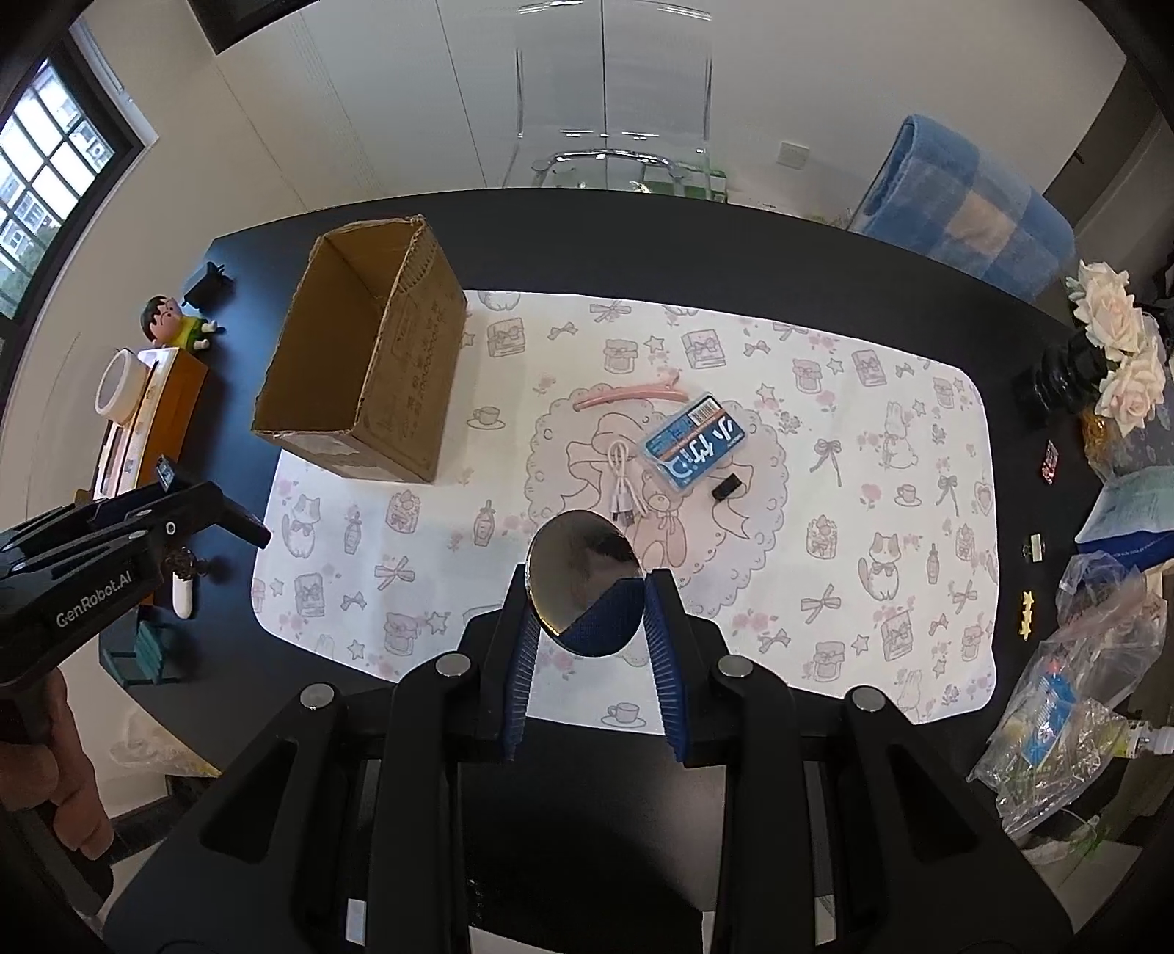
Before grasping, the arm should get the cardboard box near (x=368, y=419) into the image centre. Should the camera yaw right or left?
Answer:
left
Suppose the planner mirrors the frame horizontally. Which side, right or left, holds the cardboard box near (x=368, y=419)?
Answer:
right
